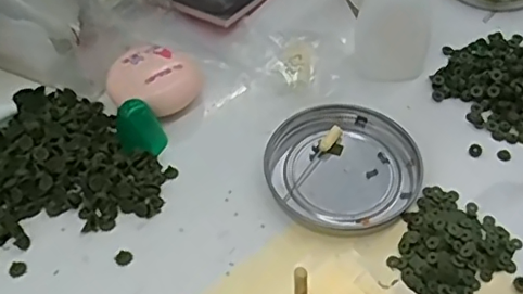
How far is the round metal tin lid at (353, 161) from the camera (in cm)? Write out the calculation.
Edges: (263, 168), (424, 169)
True size ≈ 8.3 cm
Size in the image = √((424 − 263)² + (169 − 168)²) = 161 px
Focal length ≈ 610 px
Depth = focal length × true size ÷ size in the image = 610 × 8.3 ÷ 161 = 31.4 cm
